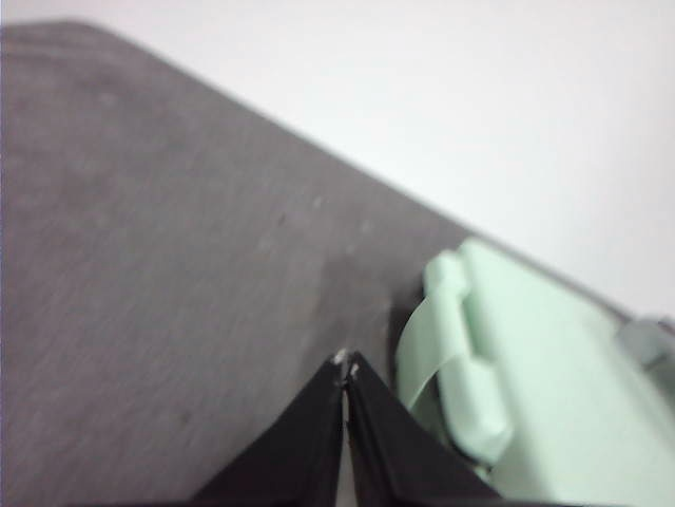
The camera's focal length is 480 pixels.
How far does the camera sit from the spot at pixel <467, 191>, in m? 0.738 m
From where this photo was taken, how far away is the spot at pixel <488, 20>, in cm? 62.7 cm
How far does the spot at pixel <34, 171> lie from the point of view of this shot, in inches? 13.6 in
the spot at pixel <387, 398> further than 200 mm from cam no
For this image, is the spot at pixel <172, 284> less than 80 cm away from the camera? yes
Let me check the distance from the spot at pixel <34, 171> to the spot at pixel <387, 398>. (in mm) 352 mm
